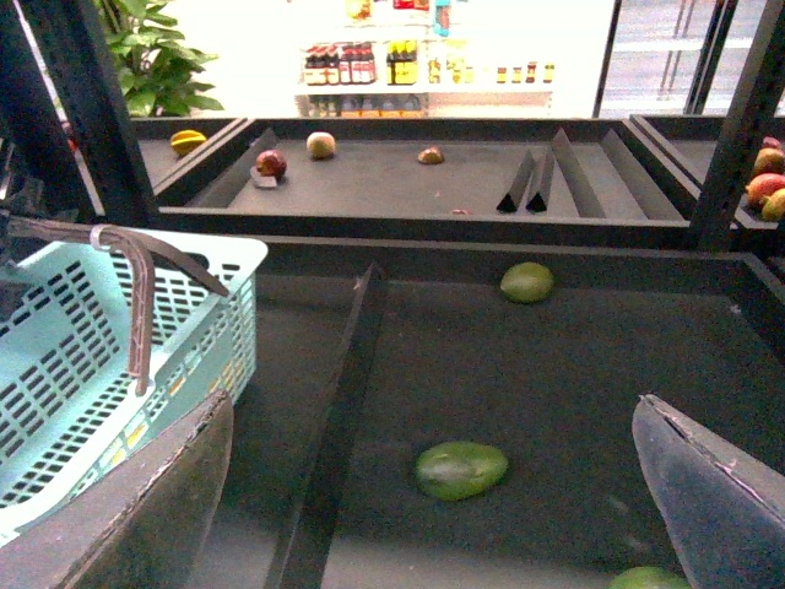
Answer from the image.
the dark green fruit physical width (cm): 6.0
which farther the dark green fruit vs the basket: basket
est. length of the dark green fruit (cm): 9.9
